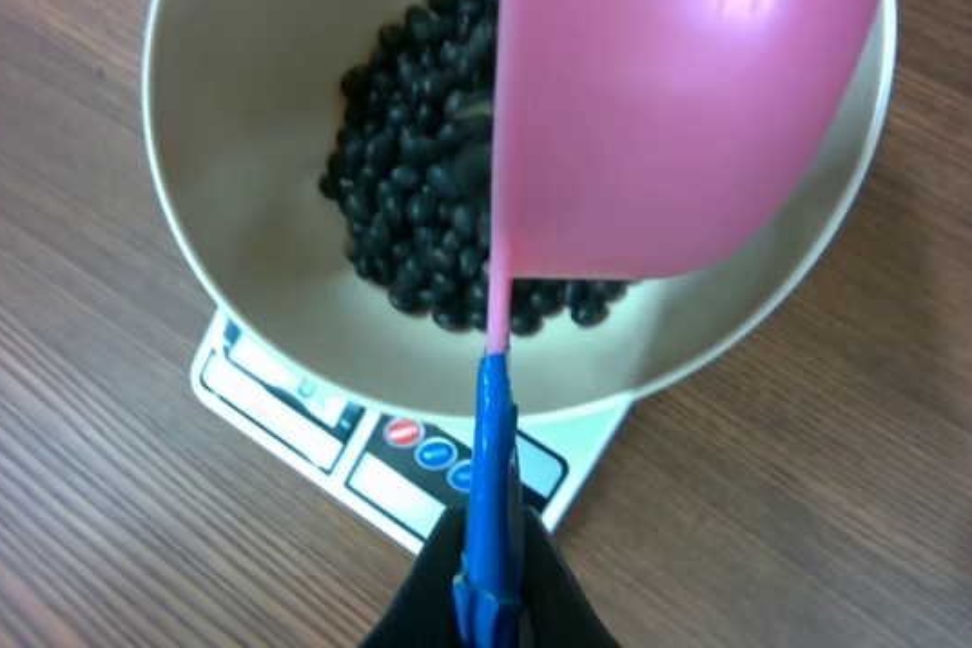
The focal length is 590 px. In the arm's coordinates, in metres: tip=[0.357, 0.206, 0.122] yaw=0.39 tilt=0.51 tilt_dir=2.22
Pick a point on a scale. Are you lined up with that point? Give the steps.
Scale: at (387, 463)
Spot straight below the gripper: (538, 443)
Gap right in the picture ≈ -0.056 m
Gap up in the picture ≈ -0.010 m
Picture right, in the arm's axes = (cos(yaw), sin(yaw)) = (cos(0.39), sin(0.39)) = (0.925, 0.380)
Picture up, in the arm's axes = (-sin(yaw), cos(yaw)) = (-0.380, 0.925)
Move = gap right × picture right + gap up × picture up = -0.056 × (0.925, 0.380) + (-0.010) × (-0.380, 0.925) = (-0.048, -0.031) m
Goal = tip + move = (0.357, 0.206) + (-0.048, -0.031) = (0.309, 0.175) m
Distance to move = √((-0.048)² + (-0.031)²) = 0.057 m
Lined up (within 0.02 m)? 0.057 ≥ 0.02, so no
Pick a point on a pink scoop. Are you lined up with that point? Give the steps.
Pink scoop: at (670, 91)
Spot straight below the gripper: (538, 443)
Gap right in the picture ≈ 0.027 m
Gap up in the picture ≈ 0.065 m
Picture right, in the arm's axes = (cos(yaw), sin(yaw)) = (cos(0.39), sin(0.39)) = (0.925, 0.380)
Picture up, in the arm's axes = (-sin(yaw), cos(yaw)) = (-0.380, 0.925)
Move = gap right × picture right + gap up × picture up = 0.027 × (0.925, 0.380) + 0.065 × (-0.380, 0.925) = (0.000, 0.070) m
Goal = tip + move = (0.357, 0.206) + (0.000, 0.070) = (0.357, 0.276) m
Distance to move = √(0.000² + 0.070²) = 0.070 m
Lined up (within 0.02 m)? 0.070 ≥ 0.02, so no
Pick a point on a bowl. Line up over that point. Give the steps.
Bowl: at (251, 55)
Spot straight below the gripper: (538, 443)
Gap right in the picture ≈ -0.078 m
Gap up in the picture ≈ 0.113 m
Picture right, in the arm's axes = (cos(yaw), sin(yaw)) = (cos(0.39), sin(0.39)) = (0.925, 0.380)
Picture up, in the arm's axes = (-sin(yaw), cos(yaw)) = (-0.380, 0.925)
Move = gap right × picture right + gap up × picture up = -0.078 × (0.925, 0.380) + 0.113 × (-0.380, 0.925) = (-0.115, 0.075) m
Goal = tip + move = (0.357, 0.206) + (-0.115, 0.075) = (0.242, 0.281) m
Distance to move = √((-0.115)² + 0.075²) = 0.137 m
Lined up to begin with (within 0.02 m)? 0.137 ≥ 0.02, so no
